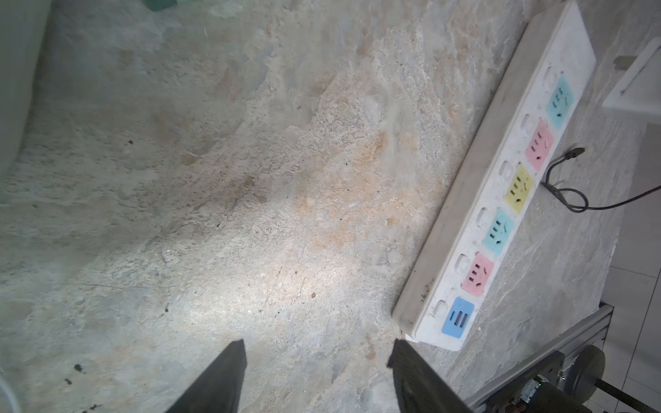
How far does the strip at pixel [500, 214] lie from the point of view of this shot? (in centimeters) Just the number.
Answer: 21.8
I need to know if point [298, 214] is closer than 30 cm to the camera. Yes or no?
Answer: Yes.
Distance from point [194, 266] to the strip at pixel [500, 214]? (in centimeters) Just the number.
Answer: 26.0
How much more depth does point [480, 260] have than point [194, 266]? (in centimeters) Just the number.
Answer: 7.6
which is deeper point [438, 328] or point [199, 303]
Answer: point [438, 328]
